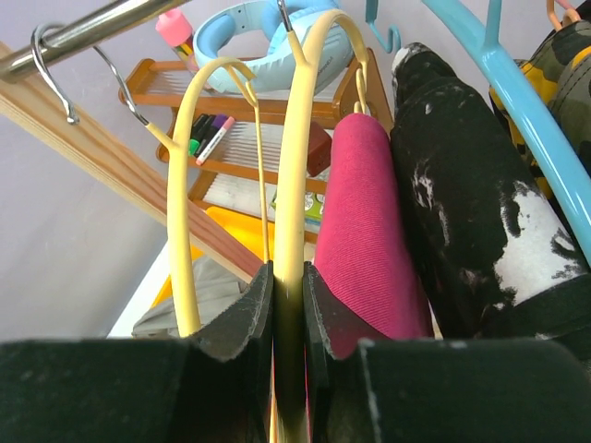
<question>Find the distance between the point at (290, 413) and the camera. Report lengths in cm. Number only.</question>
<answer>10.9</answer>
<question>How far away from the viewer does the point at (31, 312) sit, in cm? Number only.</question>
<answer>73.4</answer>
<question>Determine whether the point at (301, 350) is located at a distance greater than 20cm from the camera. True or false?</question>
<answer>false</answer>
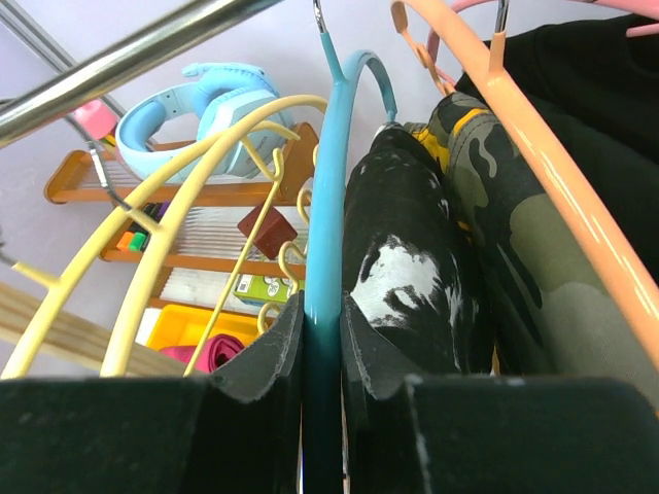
<question>Find the distance between the point at (219, 355) and the camera. Report lengths in cm. Number only.</question>
<answer>58.3</answer>
<question>How far away from the viewer does the point at (275, 80) sit, in cm? Number only.</question>
<answer>63.4</answer>
<question>Determine whether the point at (21, 327) is located at a distance greater than 40cm from the camera. True or false?</question>
<answer>false</answer>
